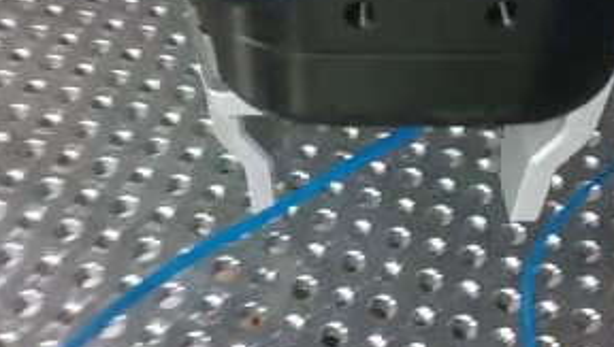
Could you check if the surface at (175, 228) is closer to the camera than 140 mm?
no

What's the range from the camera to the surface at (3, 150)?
In camera coordinates, the surface at (3, 150) has a depth of 251 mm.

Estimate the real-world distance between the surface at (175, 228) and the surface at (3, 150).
The surface at (3, 150) lies at a distance from the surface at (175, 228) of about 74 mm.

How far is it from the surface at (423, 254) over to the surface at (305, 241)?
The surface at (423, 254) and the surface at (305, 241) are 43 mm apart.

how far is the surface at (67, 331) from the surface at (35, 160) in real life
The direct distance between the surface at (35, 160) and the surface at (67, 331) works out to 71 mm.

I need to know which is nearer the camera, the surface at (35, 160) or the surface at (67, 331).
Between the surface at (67, 331) and the surface at (35, 160), the nearer to the camera turns out to be the surface at (67, 331).

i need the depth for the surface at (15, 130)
Relative to the camera, the surface at (15, 130) sits at a depth of 257 mm.

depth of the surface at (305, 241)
From the lens, the surface at (305, 241) is about 235 mm away.

